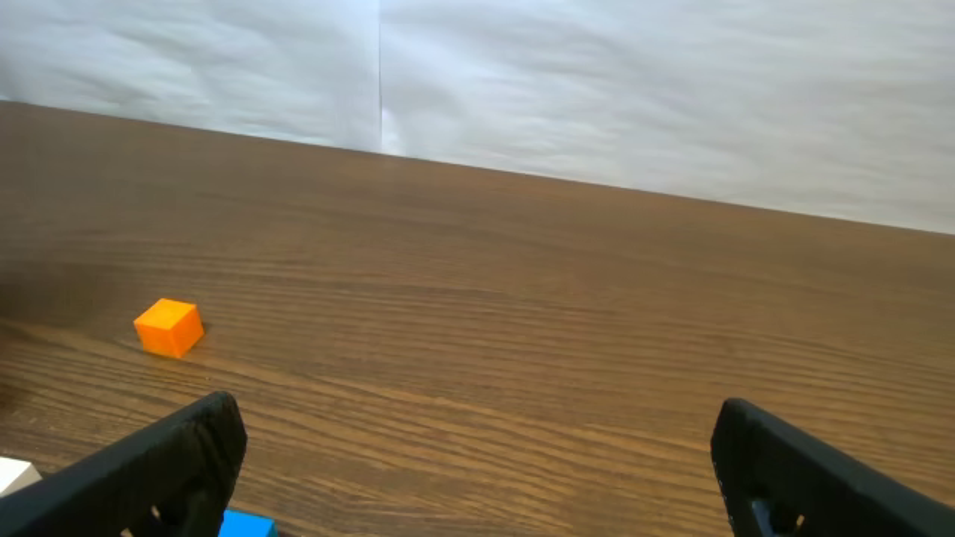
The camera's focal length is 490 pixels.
The breadth of the orange cube is about 0.041 m.
